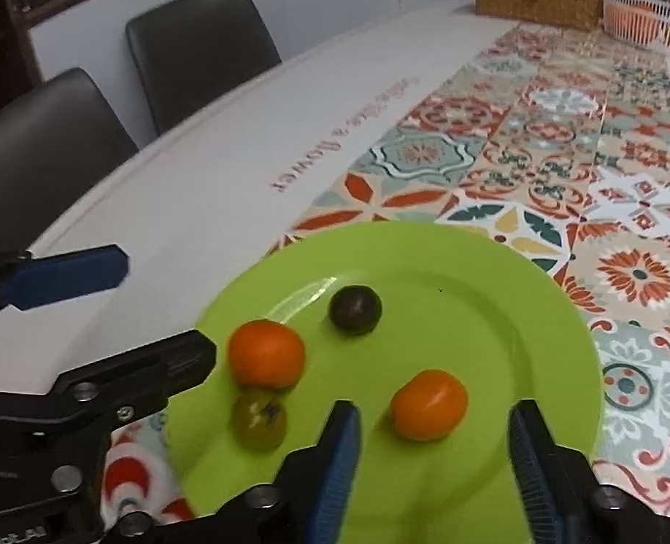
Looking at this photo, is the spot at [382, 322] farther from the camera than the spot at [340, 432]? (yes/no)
yes

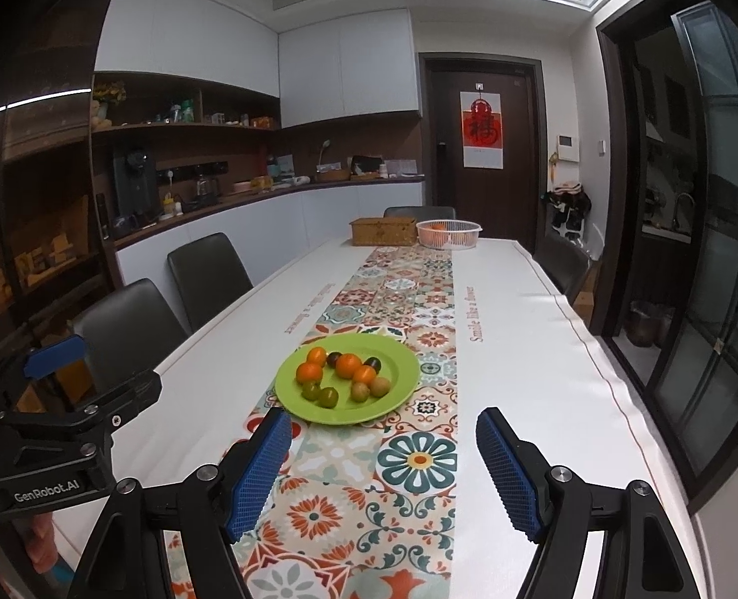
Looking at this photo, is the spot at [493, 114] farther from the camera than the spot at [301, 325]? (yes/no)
yes

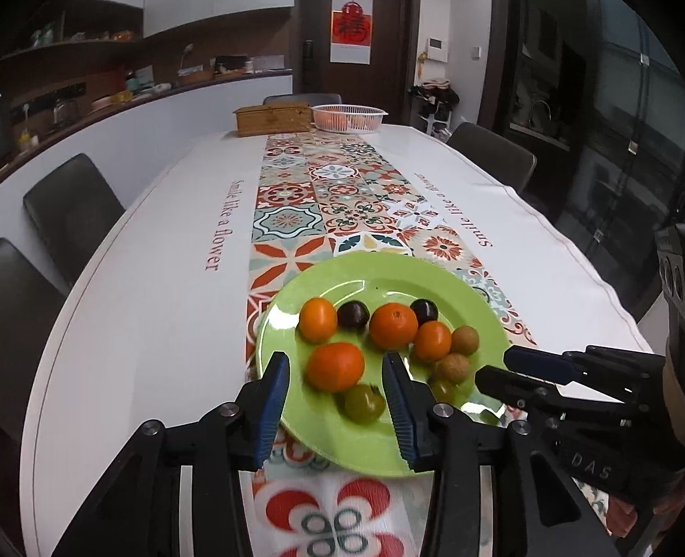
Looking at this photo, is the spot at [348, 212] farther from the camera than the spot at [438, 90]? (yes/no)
no

